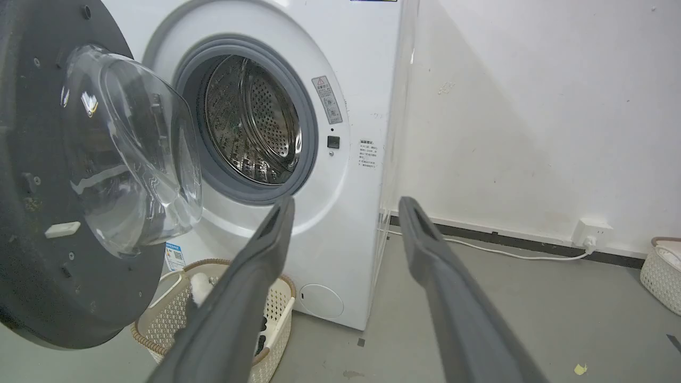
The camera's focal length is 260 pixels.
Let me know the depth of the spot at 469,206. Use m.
approx. 0.96 m
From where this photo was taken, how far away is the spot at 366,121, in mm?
approx. 420 mm
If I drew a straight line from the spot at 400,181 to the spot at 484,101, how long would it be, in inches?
approx. 15 in
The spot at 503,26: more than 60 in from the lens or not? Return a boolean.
false
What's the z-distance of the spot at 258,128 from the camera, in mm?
approx. 892 mm
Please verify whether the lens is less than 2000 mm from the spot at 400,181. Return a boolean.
true
